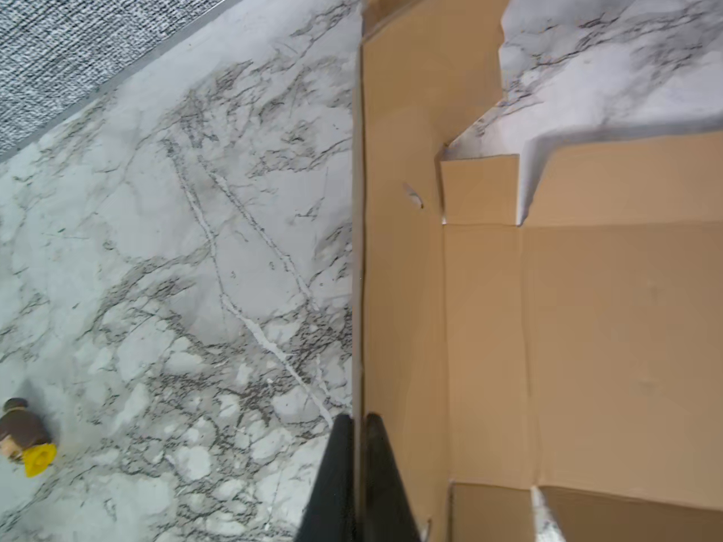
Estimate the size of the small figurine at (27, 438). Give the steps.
Physical size ≈ 5.2 cm
Opposite edges: (0, 418), (53, 458)
Apparent size = sqrt((53 - 0)^2 + (458 - 418)^2) = 66 px
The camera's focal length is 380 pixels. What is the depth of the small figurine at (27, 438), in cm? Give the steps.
Distance from the camera = focal length * physical size / apparent size = 380 * 5.2 / 66 = 29.9 cm
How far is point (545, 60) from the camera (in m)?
0.27
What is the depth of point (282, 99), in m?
0.32
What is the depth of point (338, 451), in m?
0.08
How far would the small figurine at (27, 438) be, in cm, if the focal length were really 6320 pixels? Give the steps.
Distance from the camera = focal length * physical size / apparent size = 6320 * 5.2 / 66 = 497.9 cm
